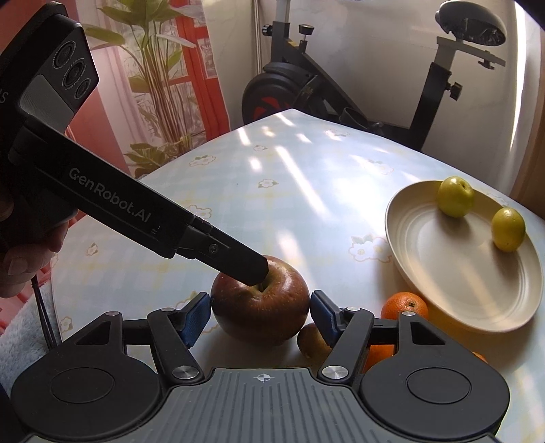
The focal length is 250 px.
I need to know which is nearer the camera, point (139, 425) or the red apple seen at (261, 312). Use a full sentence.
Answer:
Of the two, point (139, 425) and the red apple seen at (261, 312), the one nearest the camera is point (139, 425).
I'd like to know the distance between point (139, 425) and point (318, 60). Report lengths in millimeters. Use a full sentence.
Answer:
From point (139, 425) to point (318, 60) it is 1300 millimeters.
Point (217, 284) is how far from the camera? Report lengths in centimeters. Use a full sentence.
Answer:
In camera coordinates, point (217, 284) has a depth of 13.8 centimeters.
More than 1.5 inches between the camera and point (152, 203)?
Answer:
yes
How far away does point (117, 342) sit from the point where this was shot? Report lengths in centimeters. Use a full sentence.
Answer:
The camera is separated from point (117, 342) by 6.5 centimeters.
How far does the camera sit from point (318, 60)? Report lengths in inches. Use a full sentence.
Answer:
Relative to the camera, point (318, 60) sits at a depth of 37.6 inches.
